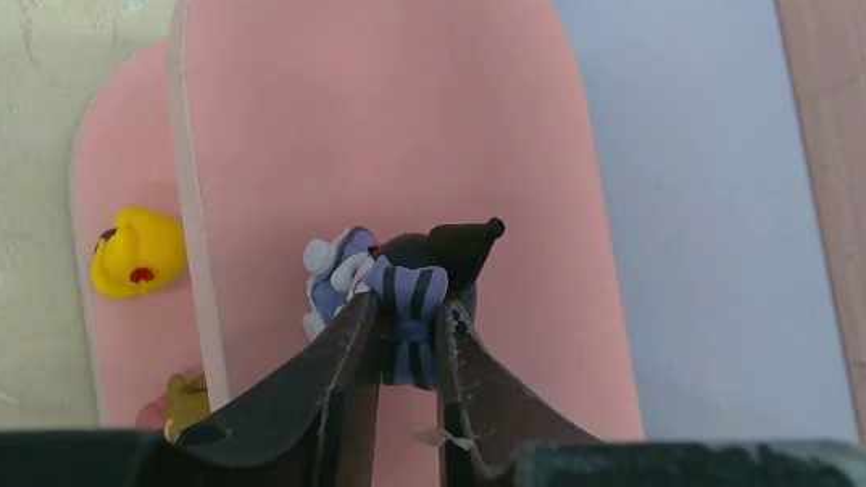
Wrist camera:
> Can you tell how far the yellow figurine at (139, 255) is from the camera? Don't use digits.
Twenty-six centimetres
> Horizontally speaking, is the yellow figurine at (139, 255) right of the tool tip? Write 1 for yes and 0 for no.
0
